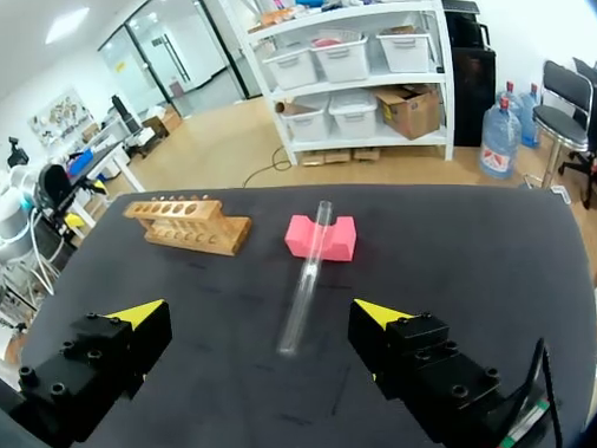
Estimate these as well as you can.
1. Tell me the distance from the viewpoint to the tube located at (306, 278).
A: 31 centimeters
B: 55 centimeters
C: 96 centimeters
A
2. Where along the depth axis is pixel (171, 285), counting from the camera?
A: 36 centimeters
B: 174 centimeters
C: 79 centimeters
A
3. Which is closer to the camera if you compare pixel (304, 258) and pixel (256, 119)?
A: pixel (304, 258)
B: pixel (256, 119)
A
4. How far is pixel (210, 201) from where the picture was taken?
A: 21 centimeters
B: 33 centimeters
B
